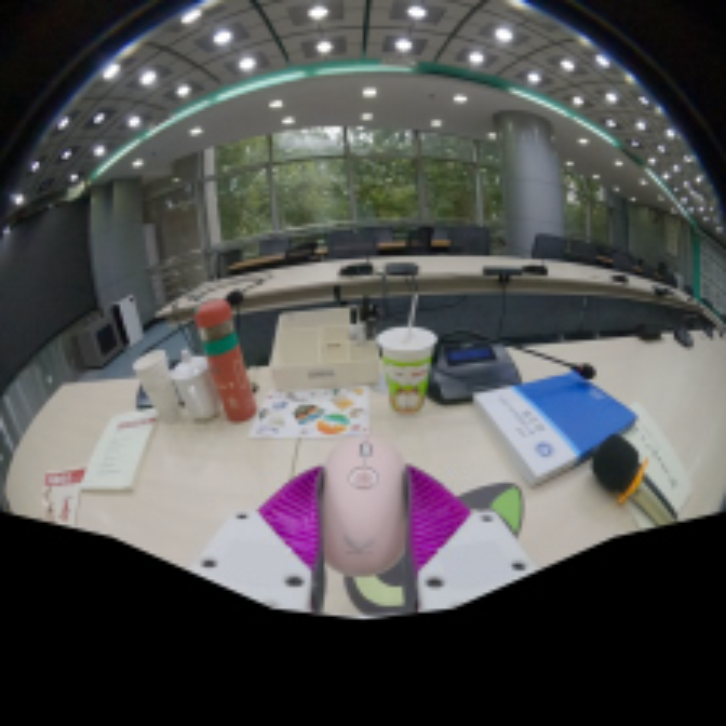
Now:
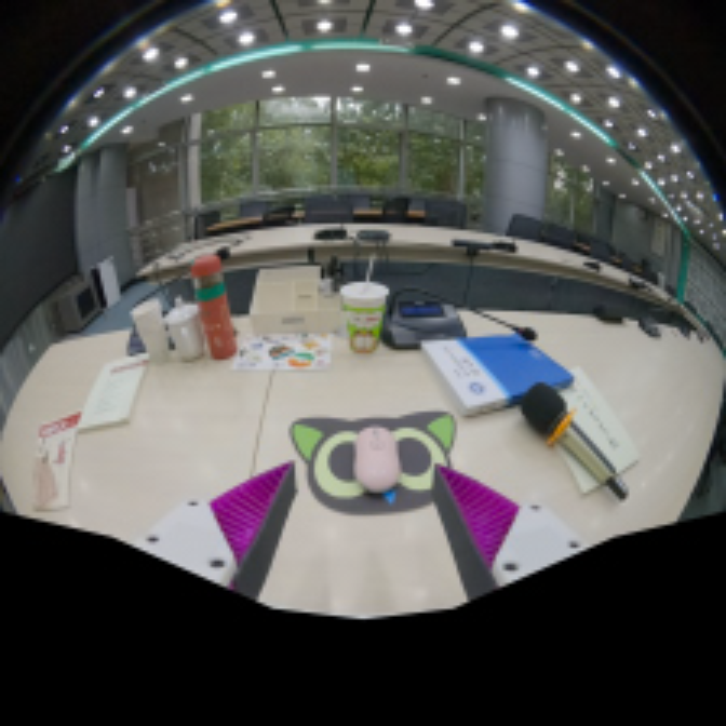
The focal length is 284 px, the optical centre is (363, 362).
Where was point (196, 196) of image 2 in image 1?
[215, 234]
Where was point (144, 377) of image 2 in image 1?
[151, 438]
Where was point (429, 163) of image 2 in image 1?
[445, 190]
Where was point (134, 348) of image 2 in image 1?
[144, 401]
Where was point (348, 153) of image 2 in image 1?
[365, 186]
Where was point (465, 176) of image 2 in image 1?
[482, 200]
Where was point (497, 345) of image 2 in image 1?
[556, 389]
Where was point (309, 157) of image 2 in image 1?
[327, 192]
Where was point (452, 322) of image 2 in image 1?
[504, 366]
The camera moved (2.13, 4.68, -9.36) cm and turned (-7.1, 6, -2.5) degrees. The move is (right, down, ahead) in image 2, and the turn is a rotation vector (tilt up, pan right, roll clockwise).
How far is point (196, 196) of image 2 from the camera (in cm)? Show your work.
Same point in image 1: (215, 234)
Lens distortion: too large to triangulate
Depth by eye ≈ 382.1 cm
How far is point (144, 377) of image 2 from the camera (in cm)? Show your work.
Same point in image 1: (151, 438)
Lens distortion: too large to triangulate
Depth by eye ≈ 50.1 cm
